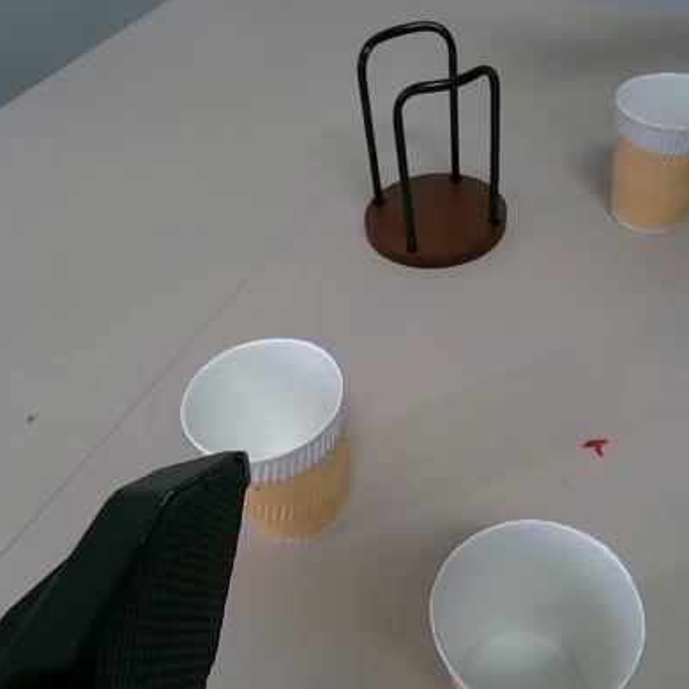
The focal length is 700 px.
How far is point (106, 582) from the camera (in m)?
0.065
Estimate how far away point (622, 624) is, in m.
0.242
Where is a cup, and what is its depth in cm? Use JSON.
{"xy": [267, 398], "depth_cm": 33.2}
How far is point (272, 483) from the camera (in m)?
0.304
